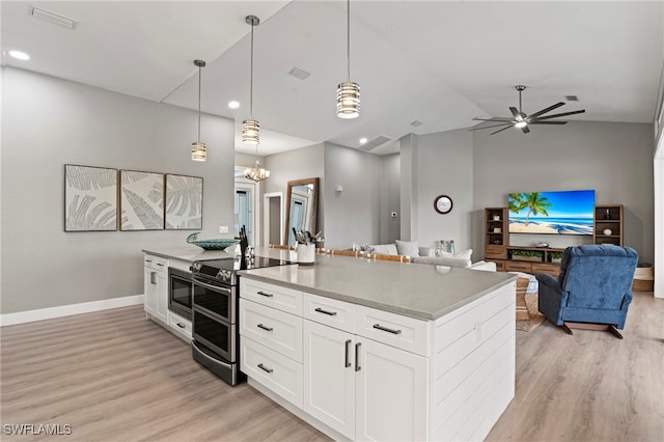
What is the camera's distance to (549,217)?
23.5 feet

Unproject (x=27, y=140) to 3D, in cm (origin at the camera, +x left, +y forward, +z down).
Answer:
(377, 417, -99)

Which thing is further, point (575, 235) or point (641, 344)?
point (575, 235)

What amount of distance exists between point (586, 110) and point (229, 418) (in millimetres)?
7133

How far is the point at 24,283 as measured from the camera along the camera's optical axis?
13.6ft

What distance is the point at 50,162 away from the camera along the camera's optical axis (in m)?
4.32

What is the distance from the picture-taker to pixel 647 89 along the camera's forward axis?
4609mm

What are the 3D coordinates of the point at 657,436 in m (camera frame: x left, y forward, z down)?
(-1.93, 2.00, 1.28)

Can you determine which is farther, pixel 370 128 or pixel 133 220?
pixel 370 128

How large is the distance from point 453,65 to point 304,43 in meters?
2.15

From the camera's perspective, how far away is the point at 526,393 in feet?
8.10

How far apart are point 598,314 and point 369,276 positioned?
3.14 m

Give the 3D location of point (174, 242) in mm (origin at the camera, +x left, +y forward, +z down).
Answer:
(2524, 5410, 342)

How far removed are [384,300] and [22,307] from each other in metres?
4.83

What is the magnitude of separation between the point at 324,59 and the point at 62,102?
3478 millimetres

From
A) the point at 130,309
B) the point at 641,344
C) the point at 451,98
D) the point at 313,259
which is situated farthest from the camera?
the point at 451,98

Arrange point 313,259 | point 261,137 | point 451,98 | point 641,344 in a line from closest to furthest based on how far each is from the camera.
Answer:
point 313,259 → point 641,344 → point 451,98 → point 261,137

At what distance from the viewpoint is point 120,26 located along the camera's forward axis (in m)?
3.27

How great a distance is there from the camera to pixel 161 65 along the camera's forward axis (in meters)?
4.11

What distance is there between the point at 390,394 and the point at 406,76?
483 cm

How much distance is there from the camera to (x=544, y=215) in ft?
23.7

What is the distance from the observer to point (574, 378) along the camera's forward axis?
2.71m
